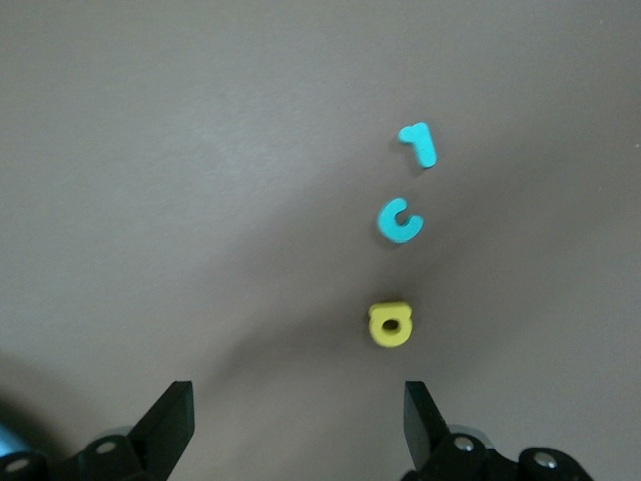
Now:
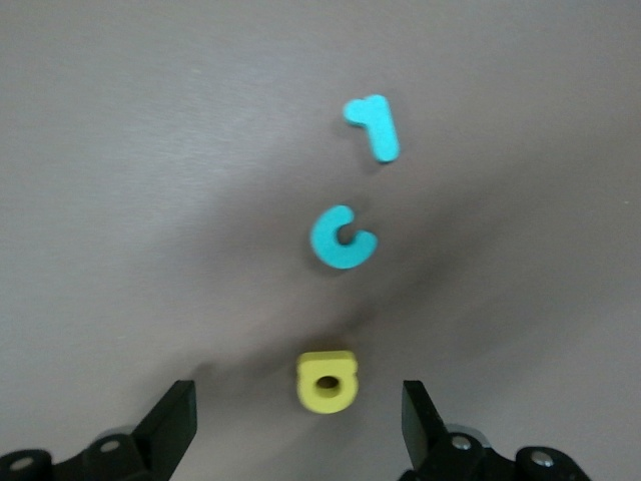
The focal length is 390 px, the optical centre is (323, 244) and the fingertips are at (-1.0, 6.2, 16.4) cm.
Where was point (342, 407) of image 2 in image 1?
[401, 341]
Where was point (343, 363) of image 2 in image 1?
[401, 310]
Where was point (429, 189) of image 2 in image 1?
[458, 185]
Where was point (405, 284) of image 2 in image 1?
[444, 252]
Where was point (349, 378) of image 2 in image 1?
[405, 320]
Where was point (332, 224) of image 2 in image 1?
[392, 211]
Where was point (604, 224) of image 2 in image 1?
[586, 206]
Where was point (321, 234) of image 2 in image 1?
[384, 219]
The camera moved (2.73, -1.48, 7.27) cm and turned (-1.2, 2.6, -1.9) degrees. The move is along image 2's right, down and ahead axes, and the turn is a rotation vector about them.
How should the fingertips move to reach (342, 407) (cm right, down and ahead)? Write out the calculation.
Match in image 1: (401, 341)
Lens distortion: small
Corrected for the turn = (401, 341) rotated by (1.2, -2.6, 1.9) degrees = (379, 334)
Disparity in y = 334 − 407 = -73 px
Pixels from centre = 334 − 244 = 90 px
Depth = (focal length × move down − pixels from centre × move ahead) / disparity = (390 × (-1.48) − 90 × 7.27) / (-73) = (-577.2 − 654.3) / (-73) = -1231.5 / (-73) = 16.9 cm
Right of the camera = (x − centre x) × depth / focal length = (342 − 323) × 16.9 / 390 = 0.8 cm
Down from the camera = (y − centre y) × depth / focal length = (407 − 244) × 16.9 / 390 = 7.1 cm
Offset = (right, down, depth) − fingertips = (0.8, 7.1, 16.9) − (-1.0, 6.2, 16.4) = (1.8, 0.9, 0.5) cm
Between the fingers? yes
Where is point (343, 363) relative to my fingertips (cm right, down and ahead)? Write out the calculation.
Match in image 1: (401, 310)
Lens distortion: small
Corrected for the turn = (401, 310) rotated by (1.2, -2.6, 1.9) degrees = (380, 303)
Disparity in y = 303 − 363 = -60 px
Pixels from centre = 303 − 244 = 59 px
Depth = (focal length × move down − pixels from centre × move ahead) / disparity = (390 × (-1.48) − 59 × 7.27) / (-60) = (-577.2 − 428.93) / (-60) = -1006.13 / (-60) = 16.8 cm
Right of the camera = (x − centre x) × depth / focal length = (343 − 323) × 16.8 / 390 = 0.9 cm
Down from the camera = (y − centre y) × depth / focal length = (363 − 244) × 16.8 / 390 = 5.1 cm
Offset = (right, down, depth) − fingertips = (0.9, 5.1, 16.8) − (-1.0, 6.2, 16.4) = (1.9, -1.1, 0.4) cm
Between the fingers? yes
